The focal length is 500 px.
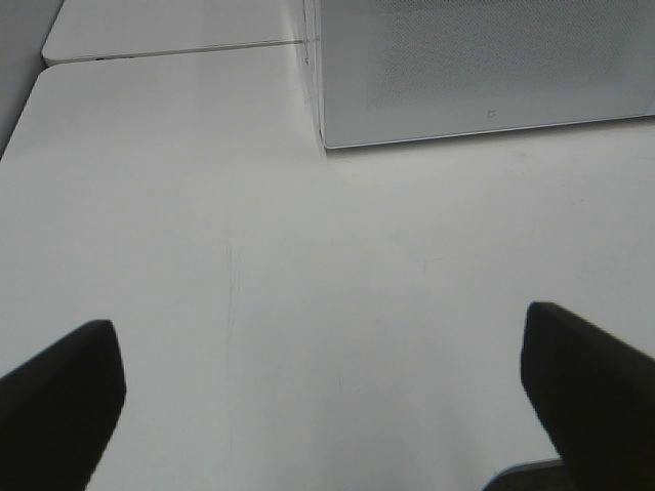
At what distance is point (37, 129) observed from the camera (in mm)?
578

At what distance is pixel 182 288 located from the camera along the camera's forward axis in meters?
0.43

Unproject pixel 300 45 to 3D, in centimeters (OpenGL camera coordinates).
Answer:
(-3.5, 26.4, -66.1)

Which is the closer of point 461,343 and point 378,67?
point 461,343

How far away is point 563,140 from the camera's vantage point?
1.693 feet

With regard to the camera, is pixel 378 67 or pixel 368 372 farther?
pixel 378 67

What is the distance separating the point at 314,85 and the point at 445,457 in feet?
1.15

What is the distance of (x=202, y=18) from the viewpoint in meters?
0.72

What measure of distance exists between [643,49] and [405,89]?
210 mm

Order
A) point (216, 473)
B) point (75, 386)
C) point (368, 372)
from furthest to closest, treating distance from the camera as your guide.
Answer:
point (368, 372)
point (216, 473)
point (75, 386)

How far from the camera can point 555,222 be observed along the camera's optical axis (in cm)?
45.2

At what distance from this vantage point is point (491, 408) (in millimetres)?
357

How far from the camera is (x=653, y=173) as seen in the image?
481mm

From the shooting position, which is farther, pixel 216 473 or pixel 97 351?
pixel 216 473

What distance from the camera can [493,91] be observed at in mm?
467

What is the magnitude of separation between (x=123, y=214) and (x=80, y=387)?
417 millimetres

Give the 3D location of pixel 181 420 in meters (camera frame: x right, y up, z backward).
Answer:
(-0.102, -0.123, -0.363)

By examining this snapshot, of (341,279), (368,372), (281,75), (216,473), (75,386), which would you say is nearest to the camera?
(75,386)

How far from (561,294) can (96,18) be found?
72.1 centimetres

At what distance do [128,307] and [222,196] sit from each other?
138mm

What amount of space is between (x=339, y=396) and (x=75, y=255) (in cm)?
27.2

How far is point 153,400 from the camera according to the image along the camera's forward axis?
373mm

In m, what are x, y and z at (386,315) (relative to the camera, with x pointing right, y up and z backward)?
(0.047, -0.055, -0.406)
